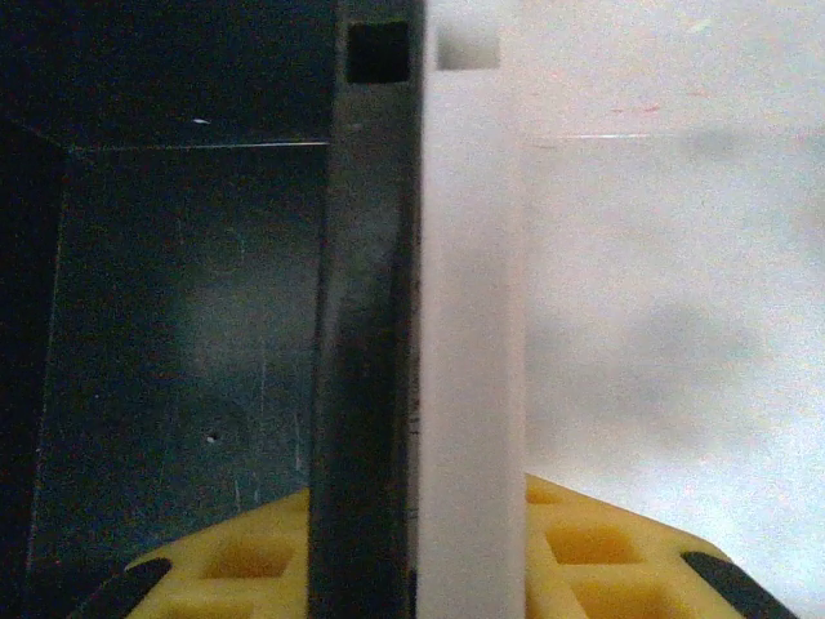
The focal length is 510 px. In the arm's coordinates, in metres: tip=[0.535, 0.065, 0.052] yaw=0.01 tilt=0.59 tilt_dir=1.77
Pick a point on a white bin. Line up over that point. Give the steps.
White bin: at (471, 323)
Spot straight below the gripper: (436, 472)
Error right in the picture ~ 0.011 m
Error up in the picture ~ 0.028 m
Picture right, in the arm's axes = (cos(yaw), sin(yaw)) = (cos(0.01), sin(0.01)) = (1.000, 0.010)
Picture up, in the arm's axes = (-sin(yaw), cos(yaw)) = (-0.010, 1.000)
Move = error right * picture right + error up * picture up = 0.011 * (1.000, 0.010) + 0.028 * (-0.010, 1.000) = (0.011, 0.028) m
New position = tip + move = (0.535, 0.065) + (0.011, 0.028) = (0.546, 0.093) m
Length of the move = sqrt(0.011**2 + 0.028**2) = 0.030 m
Already lined up (within 0.02 m)? 0.030 >= 0.02, so no
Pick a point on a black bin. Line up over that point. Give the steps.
Black bin: at (368, 323)
Spot straight below the gripper: (436, 472)
Error right in the picture ~ 0.000 m
Error up in the picture ~ 0.029 m
Picture right, in the arm's axes = (cos(yaw), sin(yaw)) = (cos(0.01), sin(0.01)) = (1.000, 0.010)
Picture up, in the arm's axes = (-sin(yaw), cos(yaw)) = (-0.010, 1.000)
Move = error right * picture right + error up * picture up = 0.000 * (1.000, 0.010) + 0.029 * (-0.010, 1.000) = (0.000, 0.029) m
New position = tip + move = (0.535, 0.065) + (0.000, 0.029) = (0.535, 0.094) m
Length of the move = sqrt(0.000**2 + 0.029**2) = 0.029 m
Already lined up (within 0.02 m)? 0.029 >= 0.02, so no
